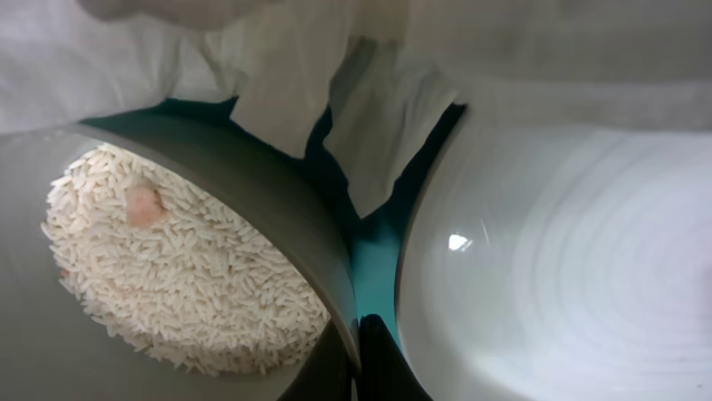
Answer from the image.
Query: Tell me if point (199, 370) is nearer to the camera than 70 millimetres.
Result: no
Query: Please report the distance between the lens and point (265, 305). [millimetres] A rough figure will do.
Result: 111 millimetres
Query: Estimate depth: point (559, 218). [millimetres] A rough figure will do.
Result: 100 millimetres
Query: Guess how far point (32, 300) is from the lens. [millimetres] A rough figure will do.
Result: 104 millimetres
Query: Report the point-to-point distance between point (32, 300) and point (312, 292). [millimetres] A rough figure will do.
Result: 81 millimetres
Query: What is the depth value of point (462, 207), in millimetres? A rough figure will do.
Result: 98 millimetres
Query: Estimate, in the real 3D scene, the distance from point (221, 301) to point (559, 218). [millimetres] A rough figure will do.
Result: 102 millimetres
